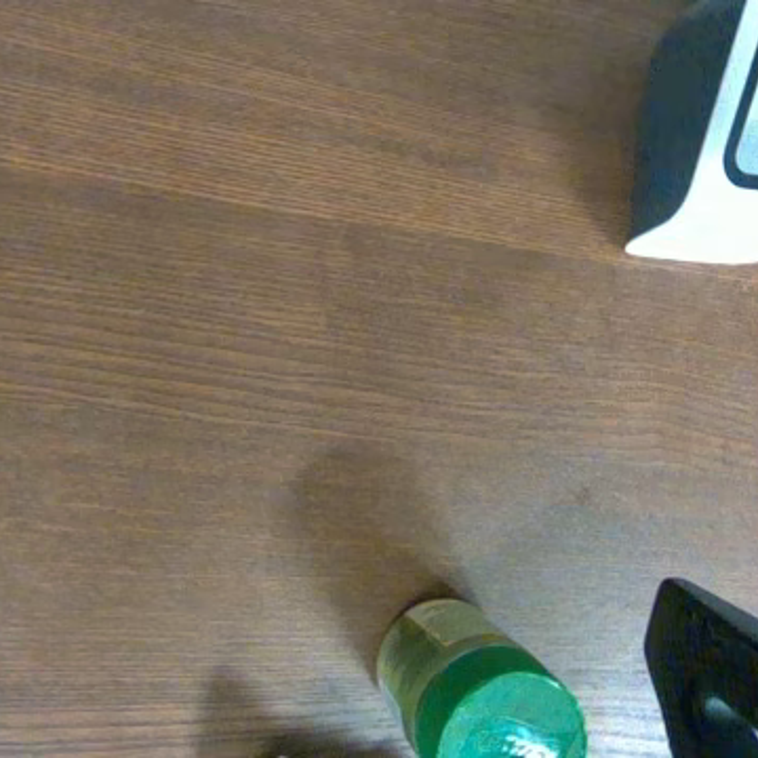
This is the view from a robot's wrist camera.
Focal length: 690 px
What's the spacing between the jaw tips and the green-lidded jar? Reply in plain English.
The distance from the fingertips to the green-lidded jar is 0.212 m.
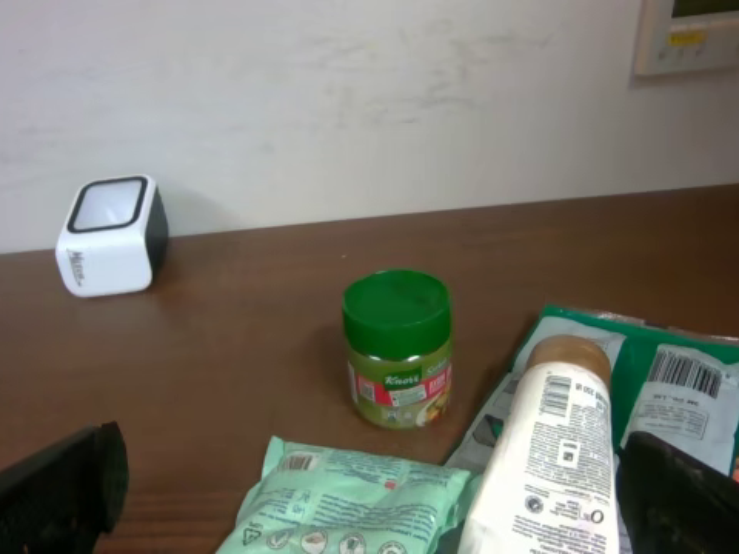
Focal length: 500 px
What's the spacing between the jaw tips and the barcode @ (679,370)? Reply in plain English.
The distance from the fingertips to the barcode @ (679,370) is 0.283 m.
